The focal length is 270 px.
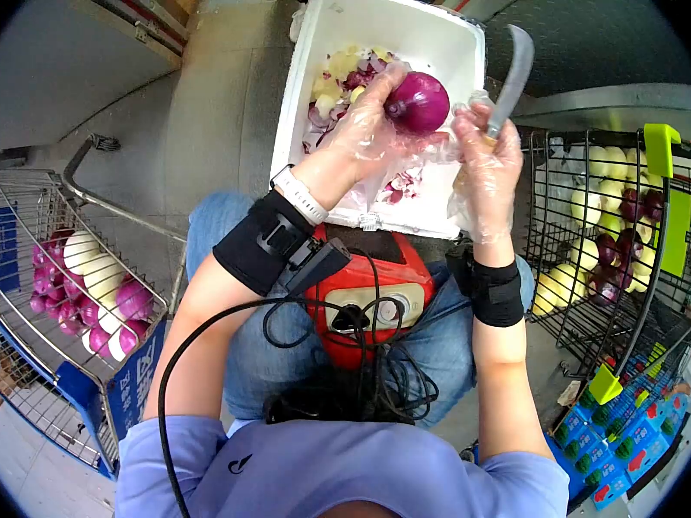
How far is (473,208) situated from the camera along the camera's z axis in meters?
0.241

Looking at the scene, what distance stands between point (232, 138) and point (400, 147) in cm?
71.0

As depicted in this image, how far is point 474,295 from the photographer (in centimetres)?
31.0

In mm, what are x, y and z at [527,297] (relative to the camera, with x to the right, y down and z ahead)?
(291, 64, 348)

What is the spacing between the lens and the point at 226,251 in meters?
0.237

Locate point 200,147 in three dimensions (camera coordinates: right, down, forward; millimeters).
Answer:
(-497, -382, 751)

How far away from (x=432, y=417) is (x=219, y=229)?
452 mm

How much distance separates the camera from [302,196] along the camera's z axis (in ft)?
0.764

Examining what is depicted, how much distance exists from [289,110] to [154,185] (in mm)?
659

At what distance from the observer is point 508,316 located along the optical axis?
0.916 ft

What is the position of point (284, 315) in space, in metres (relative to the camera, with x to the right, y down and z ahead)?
(-0.080, 0.075, 0.341)

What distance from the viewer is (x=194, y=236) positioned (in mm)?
286

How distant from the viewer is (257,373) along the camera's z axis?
332mm

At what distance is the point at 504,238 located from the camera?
24.4 cm

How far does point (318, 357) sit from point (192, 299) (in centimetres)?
21.3

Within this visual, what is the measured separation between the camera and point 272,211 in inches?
9.15
